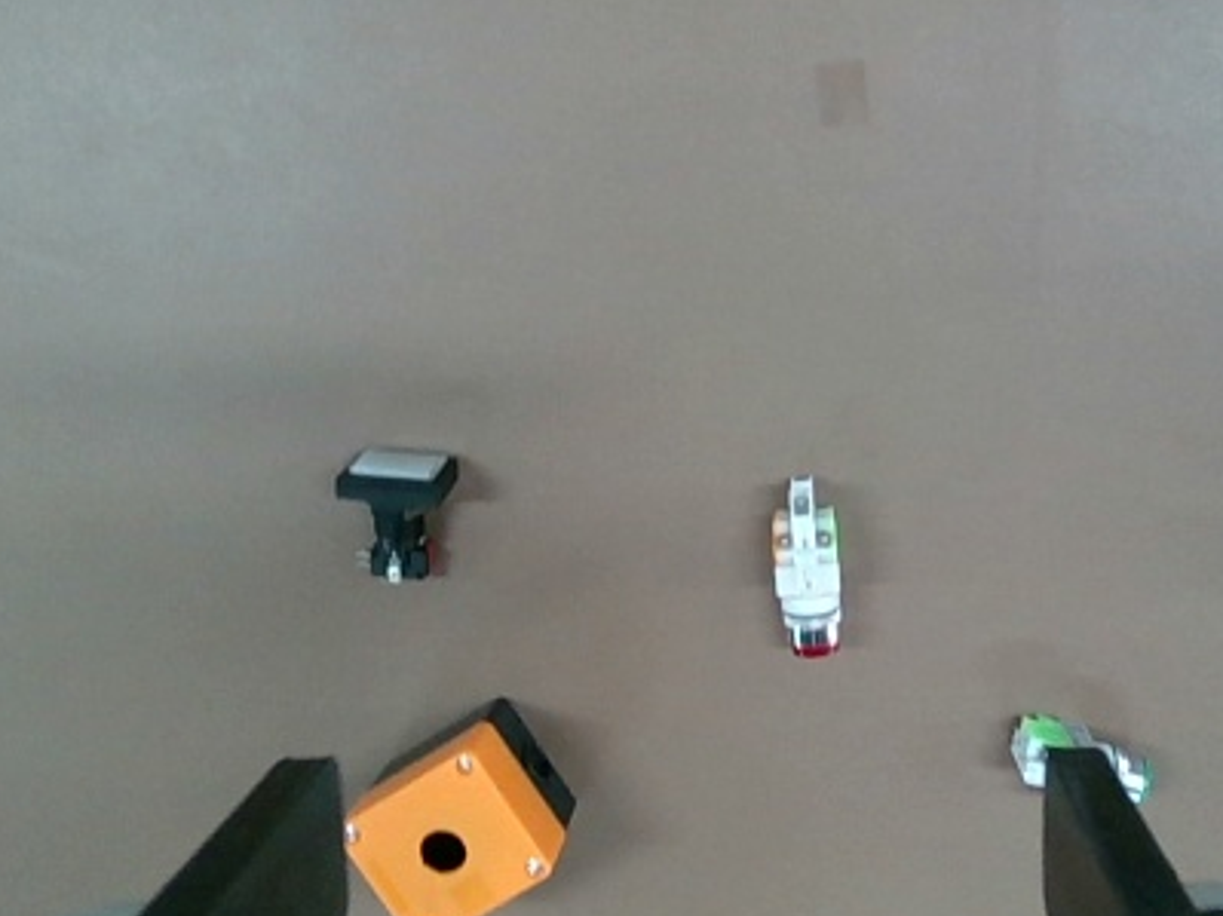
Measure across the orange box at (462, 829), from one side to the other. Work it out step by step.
Actual size ≈ 7.9 cm
Opposite edges: (414, 757), (511, 902)
Apparent size = √((511 − 414)² + (902 − 757)²) = 174 px
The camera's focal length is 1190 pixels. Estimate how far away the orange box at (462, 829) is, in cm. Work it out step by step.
Depth = focal length × actual size ÷ apparent size = 1190 × 7.9 ÷ 174 = 54.0 cm
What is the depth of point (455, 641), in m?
0.597
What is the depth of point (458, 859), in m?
0.549
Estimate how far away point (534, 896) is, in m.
0.611
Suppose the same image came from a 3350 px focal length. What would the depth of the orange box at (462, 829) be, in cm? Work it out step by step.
Depth = focal length × actual size ÷ apparent size = 3350 × 7.9 ÷ 174 = 152.1 cm
